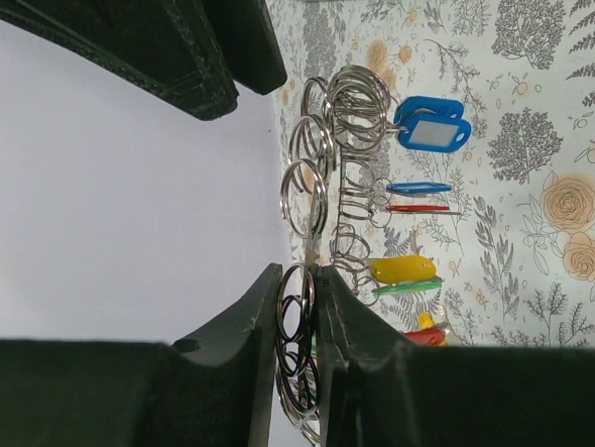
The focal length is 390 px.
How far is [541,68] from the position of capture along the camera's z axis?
28.9cm

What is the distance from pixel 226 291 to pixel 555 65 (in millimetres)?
593

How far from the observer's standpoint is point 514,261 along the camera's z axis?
320mm

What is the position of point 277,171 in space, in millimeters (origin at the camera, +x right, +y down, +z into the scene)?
(-40, -106, 796)

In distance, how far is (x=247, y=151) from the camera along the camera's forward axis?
78.0 cm

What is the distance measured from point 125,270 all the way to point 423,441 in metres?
0.698

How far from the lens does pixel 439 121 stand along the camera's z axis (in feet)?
0.699

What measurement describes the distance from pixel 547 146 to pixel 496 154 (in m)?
0.044

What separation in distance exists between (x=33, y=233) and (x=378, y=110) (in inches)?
25.55

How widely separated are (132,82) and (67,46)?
0.061ft

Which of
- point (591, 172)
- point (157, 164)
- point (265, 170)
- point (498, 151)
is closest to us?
point (591, 172)

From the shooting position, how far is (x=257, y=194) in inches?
30.49

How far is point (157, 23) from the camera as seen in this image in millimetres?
89

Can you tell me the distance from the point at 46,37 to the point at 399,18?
1.358ft

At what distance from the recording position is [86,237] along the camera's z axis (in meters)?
0.642

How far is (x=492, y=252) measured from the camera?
34.0cm

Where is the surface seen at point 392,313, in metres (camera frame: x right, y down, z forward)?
(0.116, 0.109, 0.475)

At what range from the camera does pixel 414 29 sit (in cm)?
40.7

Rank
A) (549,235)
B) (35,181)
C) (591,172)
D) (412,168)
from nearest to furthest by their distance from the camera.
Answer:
(591,172)
(549,235)
(412,168)
(35,181)

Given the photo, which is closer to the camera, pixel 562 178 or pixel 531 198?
pixel 562 178

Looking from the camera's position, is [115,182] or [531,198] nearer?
[531,198]

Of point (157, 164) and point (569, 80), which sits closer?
point (569, 80)

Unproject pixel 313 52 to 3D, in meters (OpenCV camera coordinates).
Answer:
(0.025, -0.269, 0.615)
